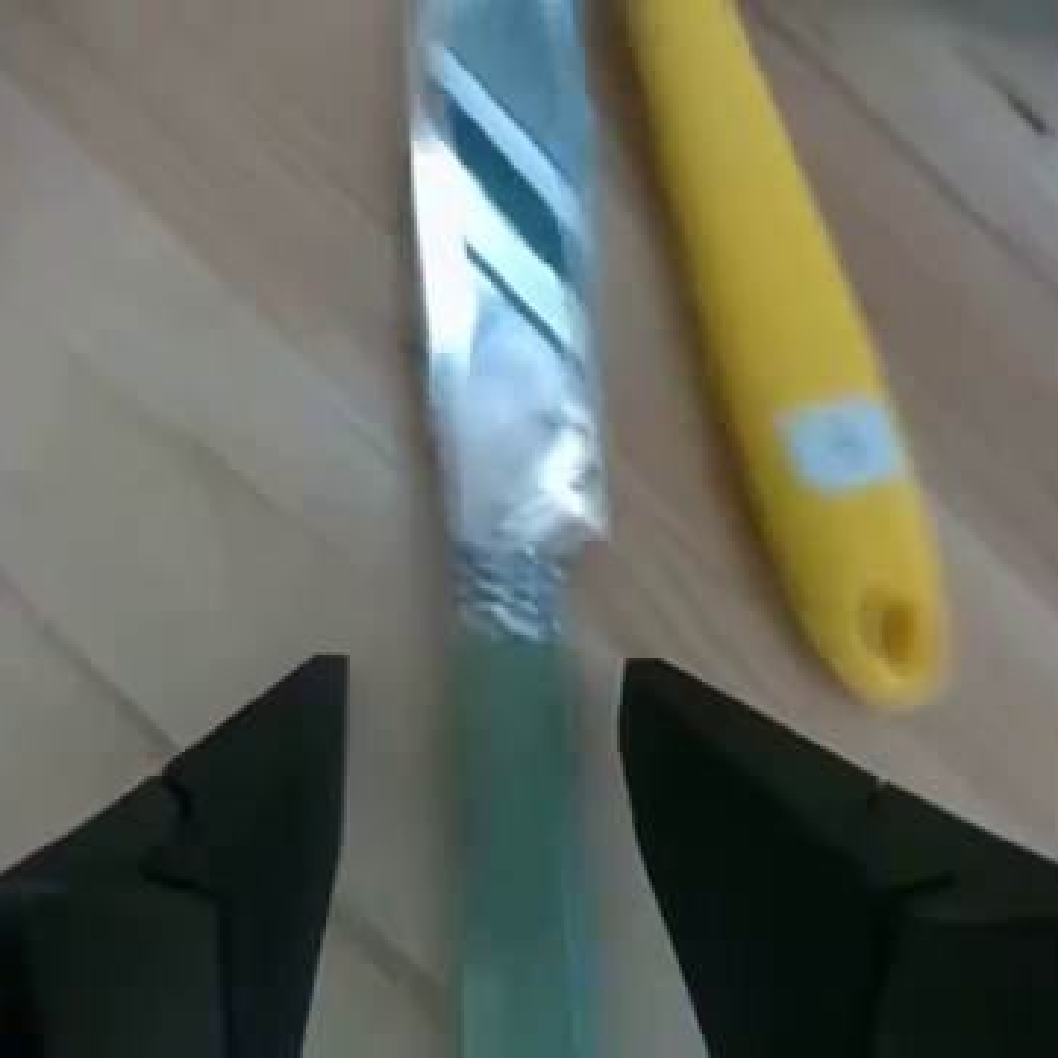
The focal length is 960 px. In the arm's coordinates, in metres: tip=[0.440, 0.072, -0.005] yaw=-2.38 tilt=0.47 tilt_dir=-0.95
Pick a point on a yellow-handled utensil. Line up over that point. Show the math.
Yellow-handled utensil: at (783, 351)
Spot straight below the gripper: (480, 691)
Gap right in the image ≈ 0.034 m
Gap up in the image ≈ 0.040 m
Image right, in the arm's axes = (cos(yaw), sin(yaw)) = (cos(-2.38), sin(-2.38)) = (-0.724, -0.690)
Image up, in the arm's axes = (-sin(yaw), cos(yaw)) = (0.690, -0.724)
Move = gap right × image right + gap up × image up = 0.034 × (-0.724, -0.690) + 0.040 × (0.690, -0.724) = (0.003, -0.052) m
Goal = tip + move = (0.440, 0.072) + (0.003, -0.052) = (0.443, 0.020) m
Distance to move = √(0.003² + (-0.052)²) = 0.052 m
Lined up before the move (within 0.02 m)? 0.052 ≥ 0.02, so no
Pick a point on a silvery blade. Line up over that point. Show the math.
Silvery blade: at (498, 530)
Spot straight below the gripper: (480, 691)
Gap right in the image ≈ 0.002 m
Gap up in the image ≈ 0.019 m
Image right, in the arm's axes = (cos(yaw), sin(yaw)) = (cos(-2.38), sin(-2.38)) = (-0.724, -0.690)
Image up, in the arm's axes = (-sin(yaw), cos(yaw)) = (0.690, -0.724)
Move = gap right × image right + gap up × image up = 0.002 × (-0.724, -0.690) + 0.019 × (0.690, -0.724) = (0.012, -0.015) m
Goal = tip + move = (0.440, 0.072) + (0.012, -0.015) = (0.452, 0.057) m
Distance to move = √(0.012² + (-0.015)²) = 0.019 m
Lined up before the move (within 0.02 m)? 0.019 < 0.02, so yes
